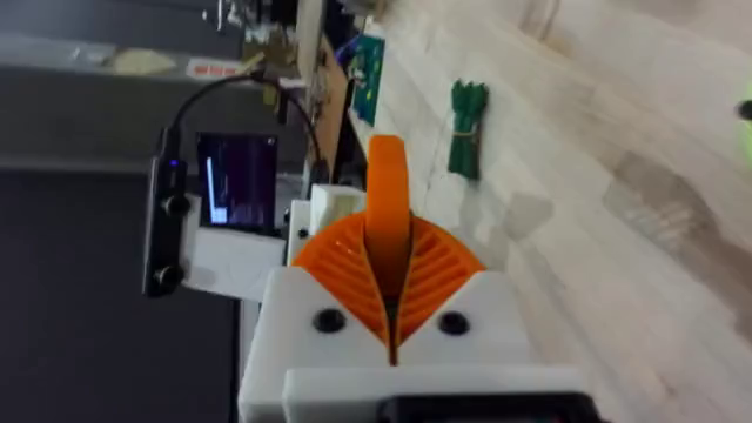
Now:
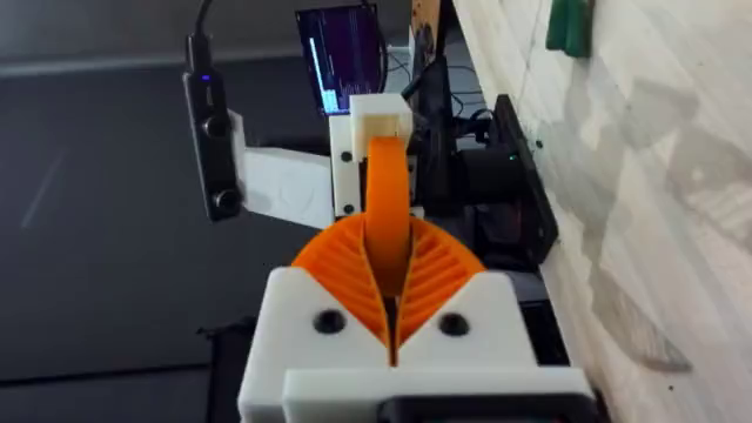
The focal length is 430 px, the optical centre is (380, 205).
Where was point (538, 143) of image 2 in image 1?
hidden
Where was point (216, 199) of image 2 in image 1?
[159, 274]
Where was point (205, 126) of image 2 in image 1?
[165, 203]
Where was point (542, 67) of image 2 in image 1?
[441, 187]
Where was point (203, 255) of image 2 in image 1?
[31, 393]
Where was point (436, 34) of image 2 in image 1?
[333, 164]
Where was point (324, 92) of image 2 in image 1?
[215, 209]
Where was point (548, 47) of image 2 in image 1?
[449, 170]
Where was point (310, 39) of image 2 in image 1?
[208, 159]
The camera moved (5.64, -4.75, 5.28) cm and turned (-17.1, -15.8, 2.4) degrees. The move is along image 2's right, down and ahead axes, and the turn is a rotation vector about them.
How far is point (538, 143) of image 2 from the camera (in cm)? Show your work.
In image 1: hidden, so can't triangulate
Estimated depth: about 42.6 cm
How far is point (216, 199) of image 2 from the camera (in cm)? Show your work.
In image 1: (159, 274)
Lens distortion: small
Corrected for the turn = (159, 274) rotated by (17.1, 15.8, -2.4) degrees = (295, 150)
Shift in x = 295 - 216 = 79 px
Pixels from centre = 295 - 380 = -85 px
Depth = (focal length * move right - pixels from centre * move ahead) / shift = (430 * 5.64 - (-85) * 5.28) / 79 = (2425.2 - (-448.8)) / 79 = 2874 / 79 = 36.4 cm
